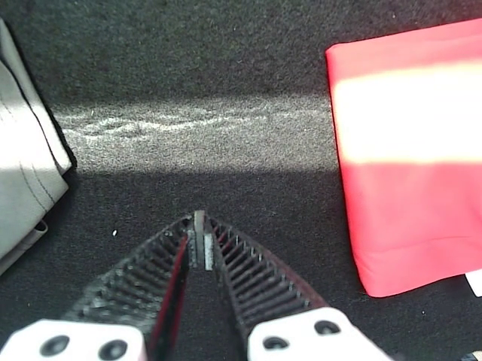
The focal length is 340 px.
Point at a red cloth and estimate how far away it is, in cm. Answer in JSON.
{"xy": [405, 89], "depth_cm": 18.5}
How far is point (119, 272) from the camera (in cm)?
9.6
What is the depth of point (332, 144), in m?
0.20
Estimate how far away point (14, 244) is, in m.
0.19
